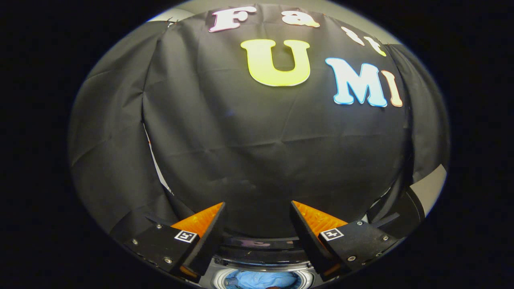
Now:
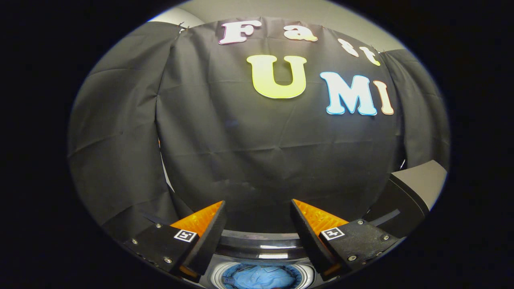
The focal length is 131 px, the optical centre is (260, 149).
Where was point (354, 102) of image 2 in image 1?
[364, 91]
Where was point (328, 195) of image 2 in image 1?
[333, 191]
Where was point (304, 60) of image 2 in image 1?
[307, 45]
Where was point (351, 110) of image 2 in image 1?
[361, 100]
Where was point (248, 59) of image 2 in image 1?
[242, 44]
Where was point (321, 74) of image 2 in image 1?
[326, 60]
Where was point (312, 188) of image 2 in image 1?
[317, 185]
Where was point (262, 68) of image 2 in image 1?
[258, 53]
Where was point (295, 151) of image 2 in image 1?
[299, 145]
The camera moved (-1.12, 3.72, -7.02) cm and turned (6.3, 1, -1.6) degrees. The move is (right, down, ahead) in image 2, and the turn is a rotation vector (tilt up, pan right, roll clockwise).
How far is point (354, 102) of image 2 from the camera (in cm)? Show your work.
Match in image 1: (364, 91)
Lens distortion: too large to triangulate
Depth by eye ≈ 56.0 cm
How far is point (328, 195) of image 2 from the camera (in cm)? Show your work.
Match in image 1: (333, 191)
Lens distortion: too large to triangulate
Depth by eye ≈ 68.4 cm
